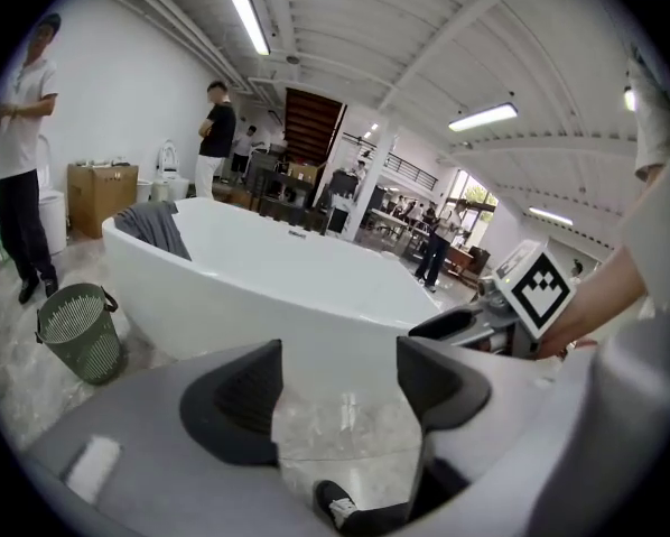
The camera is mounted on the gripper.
**which is nearer, the spot at pixel (359,188) or the spot at pixel (273,331)**
Closer: the spot at pixel (273,331)

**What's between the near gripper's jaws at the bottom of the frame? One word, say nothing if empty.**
Nothing

**In the actual world, the bathtub at (256,278) is how far from the spot at pixel (273,331)? Give it in metres. Round it.**
Approximately 0.7 meters.

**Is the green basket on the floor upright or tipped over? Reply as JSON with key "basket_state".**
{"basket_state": "upright"}

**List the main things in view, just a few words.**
white bathtub, grey towel, green basket, cardboard box, people

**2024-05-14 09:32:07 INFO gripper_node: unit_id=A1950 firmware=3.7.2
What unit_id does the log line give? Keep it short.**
unit_id is A1950

**The bathtub at (256,278) — depth? Give it in metres. Round it.**
It's roughly 1.0 meters from the lens.

